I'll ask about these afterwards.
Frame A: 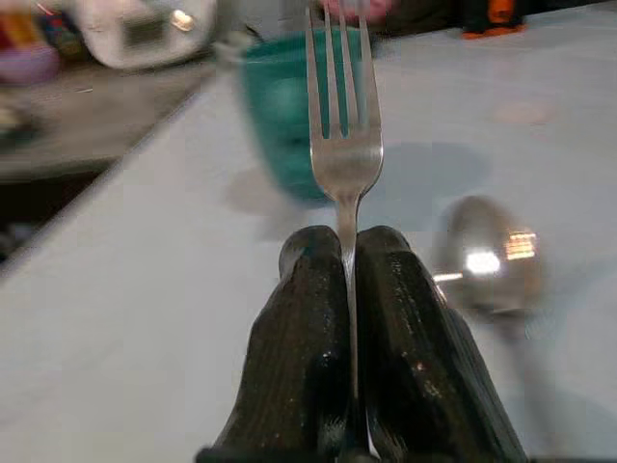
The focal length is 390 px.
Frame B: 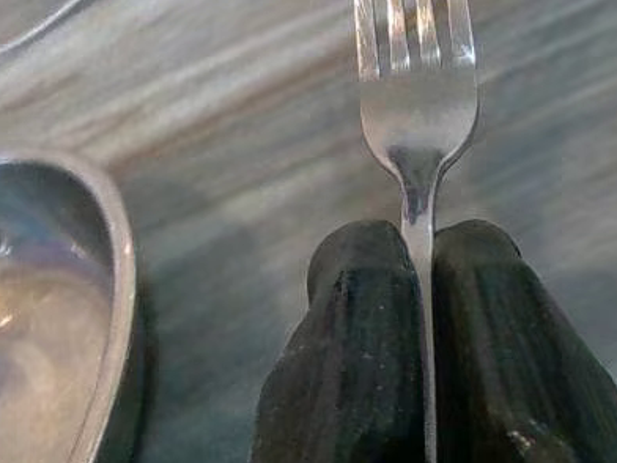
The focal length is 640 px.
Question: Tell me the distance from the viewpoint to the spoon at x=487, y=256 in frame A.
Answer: approx. 15.6 centimeters

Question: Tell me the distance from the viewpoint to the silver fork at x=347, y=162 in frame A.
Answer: approx. 11.6 centimeters

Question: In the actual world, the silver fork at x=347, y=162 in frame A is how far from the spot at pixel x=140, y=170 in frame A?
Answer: approx. 27.6 centimeters

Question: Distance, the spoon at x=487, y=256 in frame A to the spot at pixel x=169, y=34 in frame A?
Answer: approx. 74.5 centimeters

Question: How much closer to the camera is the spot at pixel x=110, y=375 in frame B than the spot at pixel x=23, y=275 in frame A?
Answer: 11.9 centimeters

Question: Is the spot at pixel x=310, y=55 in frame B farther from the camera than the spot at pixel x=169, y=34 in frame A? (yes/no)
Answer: no

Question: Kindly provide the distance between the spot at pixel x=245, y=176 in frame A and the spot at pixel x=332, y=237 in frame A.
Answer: approx. 21.0 centimeters

